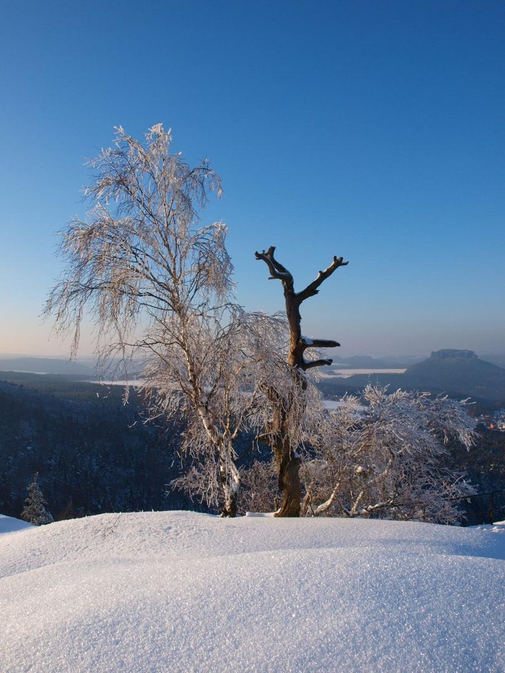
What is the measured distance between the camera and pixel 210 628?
8.07 ft

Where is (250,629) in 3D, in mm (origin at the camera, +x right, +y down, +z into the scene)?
(-12, 1612, 2424)

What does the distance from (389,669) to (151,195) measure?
8.02m

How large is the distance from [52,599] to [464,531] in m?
4.94

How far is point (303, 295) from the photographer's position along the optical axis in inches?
364

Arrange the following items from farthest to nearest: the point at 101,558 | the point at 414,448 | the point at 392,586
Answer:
the point at 414,448 > the point at 101,558 > the point at 392,586

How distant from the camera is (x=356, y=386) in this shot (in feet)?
49.0

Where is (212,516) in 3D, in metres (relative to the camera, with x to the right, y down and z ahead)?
(-0.66, 2.94, 7.17)

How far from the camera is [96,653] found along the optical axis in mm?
2326

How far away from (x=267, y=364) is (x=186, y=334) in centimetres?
169

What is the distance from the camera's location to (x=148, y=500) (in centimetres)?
7862

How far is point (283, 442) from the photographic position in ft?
28.1

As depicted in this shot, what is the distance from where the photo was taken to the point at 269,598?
274 cm

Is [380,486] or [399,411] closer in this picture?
[399,411]

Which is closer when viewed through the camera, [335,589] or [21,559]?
[335,589]

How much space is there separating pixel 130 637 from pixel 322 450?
9.11 meters

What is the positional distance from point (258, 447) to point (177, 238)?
172 inches

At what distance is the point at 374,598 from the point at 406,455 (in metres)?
8.31

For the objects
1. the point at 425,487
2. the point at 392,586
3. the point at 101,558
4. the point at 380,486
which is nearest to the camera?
the point at 392,586

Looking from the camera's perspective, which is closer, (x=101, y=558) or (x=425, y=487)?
(x=101, y=558)

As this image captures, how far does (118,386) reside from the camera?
827 cm

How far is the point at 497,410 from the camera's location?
6256cm

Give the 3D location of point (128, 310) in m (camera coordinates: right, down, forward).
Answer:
(-2.17, -0.45, 7.73)
